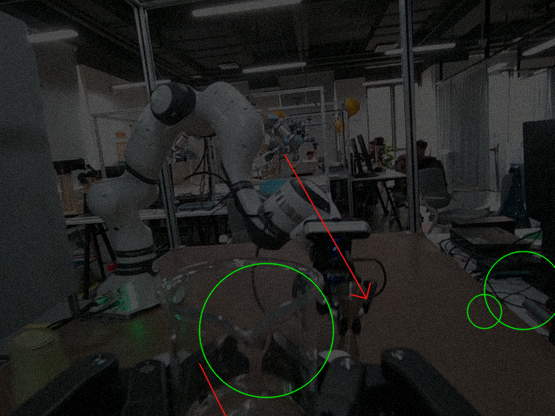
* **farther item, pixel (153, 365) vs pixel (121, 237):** pixel (121, 237)
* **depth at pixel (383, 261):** 1215 mm
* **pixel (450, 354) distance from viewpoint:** 665 mm
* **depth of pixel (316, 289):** 111 mm
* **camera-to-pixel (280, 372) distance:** 98 mm
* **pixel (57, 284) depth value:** 1701 mm
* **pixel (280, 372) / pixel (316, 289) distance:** 28 mm
